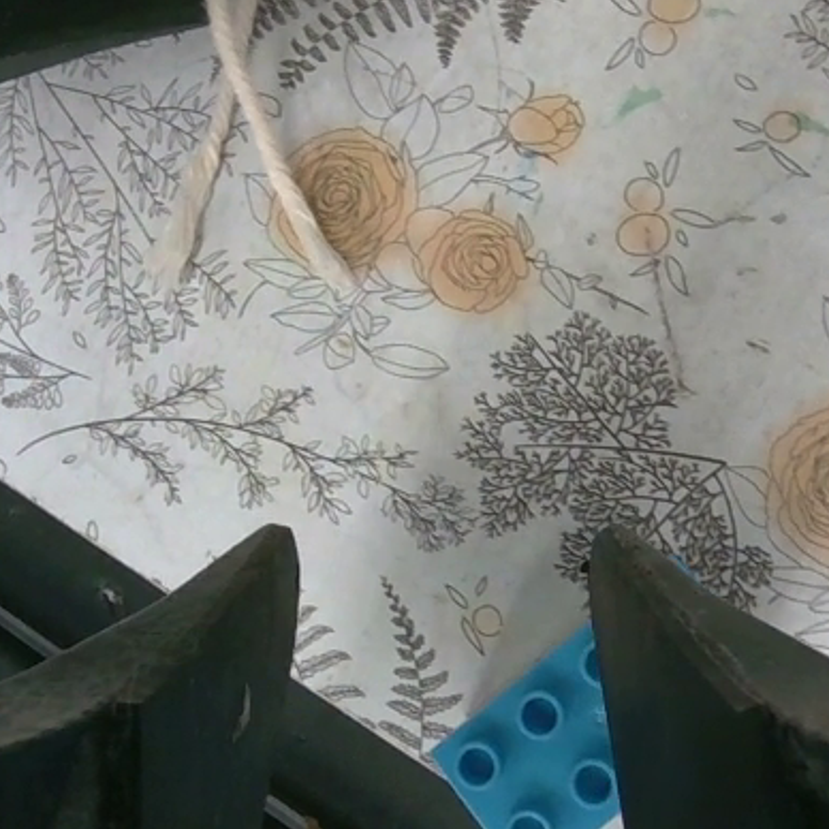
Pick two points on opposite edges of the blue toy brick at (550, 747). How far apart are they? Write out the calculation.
True size ≈ 3.1 cm
Opposite edges: (505, 692), (609, 819)
Apparent size = sqrt((609 - 505)^2 + (819 - 692)^2) = 164 px
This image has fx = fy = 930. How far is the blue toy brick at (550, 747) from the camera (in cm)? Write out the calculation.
Depth = focal length * true size / apparent size = 930 * 3.1 / 164 = 17.6 cm
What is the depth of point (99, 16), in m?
0.210
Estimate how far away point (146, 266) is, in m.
0.257
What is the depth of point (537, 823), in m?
0.179
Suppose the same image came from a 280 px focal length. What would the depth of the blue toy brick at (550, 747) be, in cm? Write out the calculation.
Depth = focal length * true size / apparent size = 280 * 3.1 / 164 = 5.3 cm
